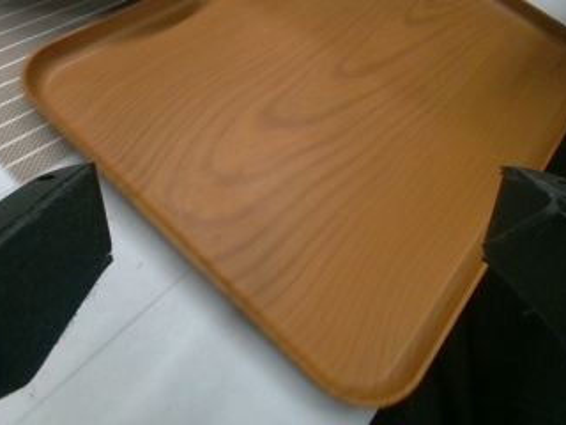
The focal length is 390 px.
In camera coordinates, the bare tray at 321,177 has a depth of 22.4 cm.
Pixel 432,140 lies at roughly 25.7 cm from the camera.
The camera's distance to pixel 510,257 comes out to 8.1 cm.
Between pixel 232,367 and pixel 430,202, the greater distance from the camera belongs to pixel 430,202.
Seen from the camera, of pixel 428,337 and pixel 379,227 the further one is pixel 379,227.
The depth of pixel 117,392 is 15.5 cm.
The Euclidean distance from pixel 232,367 to the bare tray at 321,177 measures 11.3 cm.
